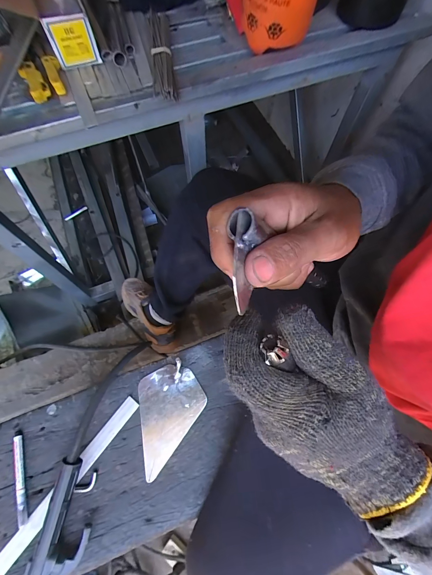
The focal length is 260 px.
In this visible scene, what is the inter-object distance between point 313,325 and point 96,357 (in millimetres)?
769

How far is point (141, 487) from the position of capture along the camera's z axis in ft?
1.376

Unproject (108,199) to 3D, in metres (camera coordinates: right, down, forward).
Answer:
(-0.514, -0.420, 1.253)

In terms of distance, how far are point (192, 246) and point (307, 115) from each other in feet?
3.714

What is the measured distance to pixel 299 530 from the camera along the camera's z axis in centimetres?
32.5

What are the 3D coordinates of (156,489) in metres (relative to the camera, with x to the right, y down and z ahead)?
(-0.095, 0.323, 0.417)

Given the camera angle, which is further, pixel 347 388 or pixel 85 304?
pixel 85 304

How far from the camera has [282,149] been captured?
143.2 centimetres

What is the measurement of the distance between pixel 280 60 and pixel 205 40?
17.5 cm

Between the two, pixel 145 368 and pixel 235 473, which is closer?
pixel 235 473

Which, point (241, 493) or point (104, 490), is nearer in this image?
point (241, 493)

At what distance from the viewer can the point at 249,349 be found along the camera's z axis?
163 millimetres

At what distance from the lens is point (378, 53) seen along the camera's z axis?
0.644 m

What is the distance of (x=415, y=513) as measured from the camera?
163 mm

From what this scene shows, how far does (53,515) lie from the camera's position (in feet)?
1.232

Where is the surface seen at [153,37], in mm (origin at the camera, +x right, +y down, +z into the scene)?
(-129, -514, 538)

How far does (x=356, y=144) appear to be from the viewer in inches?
34.73

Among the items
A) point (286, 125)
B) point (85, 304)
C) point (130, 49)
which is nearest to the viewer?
point (130, 49)

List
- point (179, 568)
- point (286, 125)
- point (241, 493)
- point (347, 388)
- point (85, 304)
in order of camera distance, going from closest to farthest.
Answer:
point (347, 388)
point (241, 493)
point (179, 568)
point (85, 304)
point (286, 125)

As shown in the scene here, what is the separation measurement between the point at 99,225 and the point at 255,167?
1043 millimetres

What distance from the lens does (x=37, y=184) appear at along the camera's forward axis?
144.5cm

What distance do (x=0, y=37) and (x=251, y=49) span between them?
19.66 inches

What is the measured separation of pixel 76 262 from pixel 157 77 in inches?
35.25
